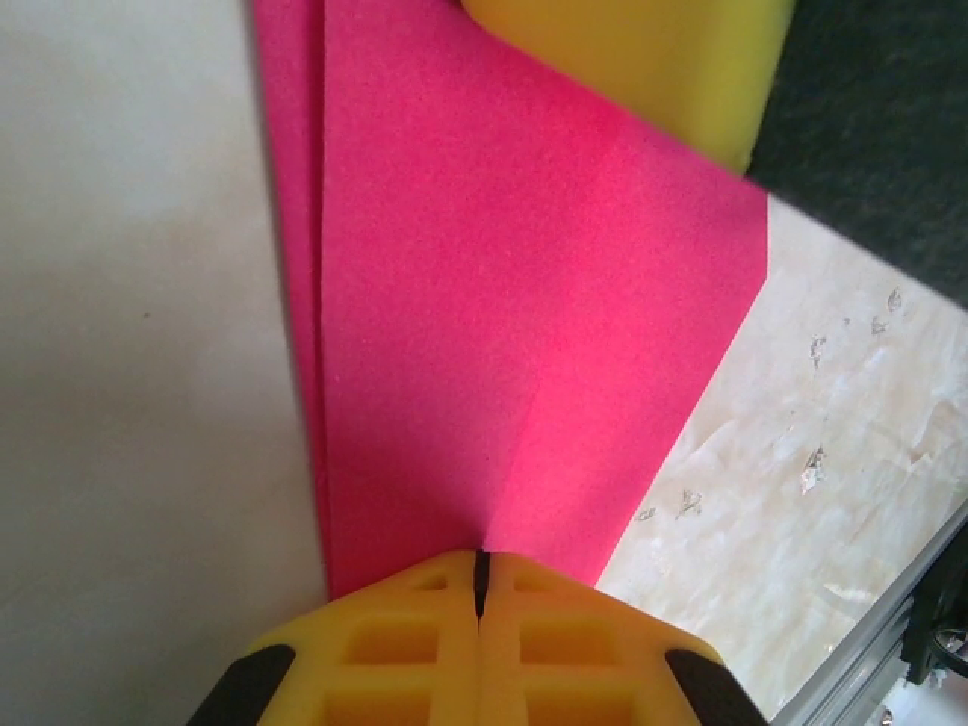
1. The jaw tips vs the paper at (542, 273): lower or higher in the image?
lower
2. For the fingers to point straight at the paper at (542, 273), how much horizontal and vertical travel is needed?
right 0.9 cm; up 4.7 cm
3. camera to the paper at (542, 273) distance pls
8.4 cm
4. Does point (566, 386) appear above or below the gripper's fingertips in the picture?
above
